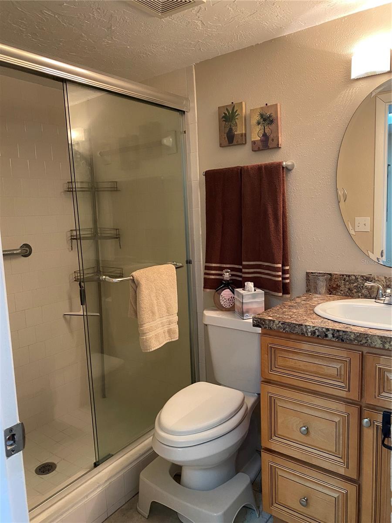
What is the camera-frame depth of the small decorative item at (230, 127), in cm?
198.1
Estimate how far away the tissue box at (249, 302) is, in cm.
197.0
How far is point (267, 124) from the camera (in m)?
1.862
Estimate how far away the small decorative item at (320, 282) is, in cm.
182.6
